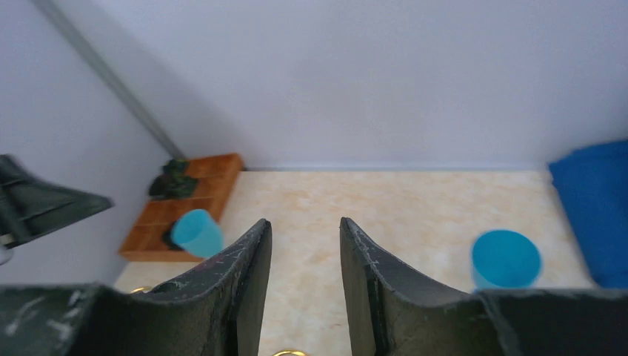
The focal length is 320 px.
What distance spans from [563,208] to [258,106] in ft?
2.25

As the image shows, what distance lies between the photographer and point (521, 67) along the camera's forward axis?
0.54m

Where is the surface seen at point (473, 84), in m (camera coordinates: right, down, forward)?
(0.295, -0.176, 0.589)

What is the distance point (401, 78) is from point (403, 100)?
0.05m

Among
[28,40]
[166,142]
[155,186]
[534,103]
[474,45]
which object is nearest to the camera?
[474,45]

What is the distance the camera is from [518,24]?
0.49 meters

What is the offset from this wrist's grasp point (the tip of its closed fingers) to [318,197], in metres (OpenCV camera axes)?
(0.014, 0.024, 0.665)

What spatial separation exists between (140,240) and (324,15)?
2.413 feet

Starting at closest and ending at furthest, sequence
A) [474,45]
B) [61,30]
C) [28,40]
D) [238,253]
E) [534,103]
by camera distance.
[238,253]
[474,45]
[534,103]
[28,40]
[61,30]

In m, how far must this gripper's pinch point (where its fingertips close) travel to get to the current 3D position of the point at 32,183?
0.34

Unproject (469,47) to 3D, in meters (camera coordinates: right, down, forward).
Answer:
(0.266, -0.227, 0.541)

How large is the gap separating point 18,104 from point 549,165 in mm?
1121

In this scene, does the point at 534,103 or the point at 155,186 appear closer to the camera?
the point at 534,103

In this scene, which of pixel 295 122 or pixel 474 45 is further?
pixel 295 122

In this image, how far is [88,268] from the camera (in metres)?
0.83

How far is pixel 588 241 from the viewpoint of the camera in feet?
1.67

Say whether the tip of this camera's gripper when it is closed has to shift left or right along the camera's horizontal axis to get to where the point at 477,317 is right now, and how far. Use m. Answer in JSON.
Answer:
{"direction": "right", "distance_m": 0.022}

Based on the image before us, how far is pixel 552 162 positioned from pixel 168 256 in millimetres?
912

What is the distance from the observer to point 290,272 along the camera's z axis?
69.5 cm

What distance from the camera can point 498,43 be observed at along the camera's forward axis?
52.4 centimetres

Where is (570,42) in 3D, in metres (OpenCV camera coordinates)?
(0.398, -0.213, 0.491)

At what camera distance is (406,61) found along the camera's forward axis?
1.958 feet

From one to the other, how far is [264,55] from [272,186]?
1.172 feet

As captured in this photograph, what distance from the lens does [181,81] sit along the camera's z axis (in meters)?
0.82

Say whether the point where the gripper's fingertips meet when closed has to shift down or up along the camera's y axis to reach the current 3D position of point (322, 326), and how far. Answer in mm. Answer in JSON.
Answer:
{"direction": "down", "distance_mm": 252}

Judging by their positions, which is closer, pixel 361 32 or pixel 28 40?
pixel 361 32

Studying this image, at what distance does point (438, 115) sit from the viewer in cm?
66.1
